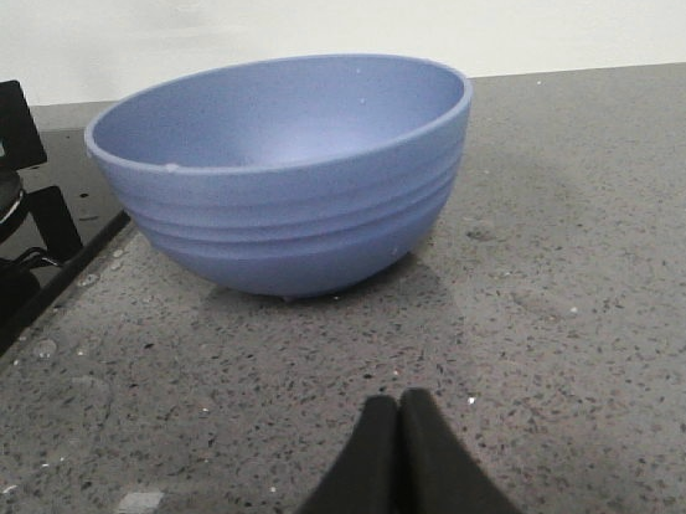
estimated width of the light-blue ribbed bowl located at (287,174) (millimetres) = 121
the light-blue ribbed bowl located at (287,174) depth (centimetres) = 17.8
